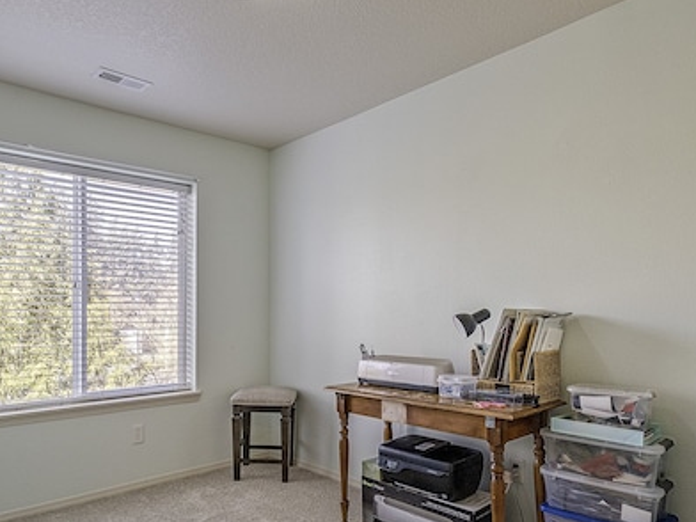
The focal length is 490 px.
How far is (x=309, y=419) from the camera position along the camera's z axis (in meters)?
3.57

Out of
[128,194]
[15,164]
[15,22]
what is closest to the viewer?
[15,22]

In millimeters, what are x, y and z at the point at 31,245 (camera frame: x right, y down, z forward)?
(-1879, -91, 2711)

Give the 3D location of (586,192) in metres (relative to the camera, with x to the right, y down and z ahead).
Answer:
(1.07, -0.30, 2.47)

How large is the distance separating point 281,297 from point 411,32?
6.86ft

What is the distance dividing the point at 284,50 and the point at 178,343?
6.77 feet

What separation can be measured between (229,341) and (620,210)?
2.59 metres

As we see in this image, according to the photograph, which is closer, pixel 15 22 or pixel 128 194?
pixel 15 22

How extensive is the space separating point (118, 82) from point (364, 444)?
8.78 ft

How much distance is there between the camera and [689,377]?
2.14 metres

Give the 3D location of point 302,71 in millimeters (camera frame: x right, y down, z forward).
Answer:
(-269, -1019, 2794)

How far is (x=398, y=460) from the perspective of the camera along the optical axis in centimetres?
249

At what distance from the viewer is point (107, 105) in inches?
120

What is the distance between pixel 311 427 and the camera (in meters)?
3.55

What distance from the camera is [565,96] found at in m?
2.57

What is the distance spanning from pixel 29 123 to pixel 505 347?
2880 millimetres

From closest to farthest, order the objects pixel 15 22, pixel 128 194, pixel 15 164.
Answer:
pixel 15 22 → pixel 15 164 → pixel 128 194

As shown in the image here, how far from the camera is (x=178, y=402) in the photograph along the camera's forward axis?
10.8ft

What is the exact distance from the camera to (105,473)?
2845mm

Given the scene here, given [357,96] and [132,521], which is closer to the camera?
[132,521]

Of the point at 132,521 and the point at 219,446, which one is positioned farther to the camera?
the point at 219,446

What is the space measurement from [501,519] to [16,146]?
315 centimetres

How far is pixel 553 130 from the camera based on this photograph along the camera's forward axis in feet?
8.53
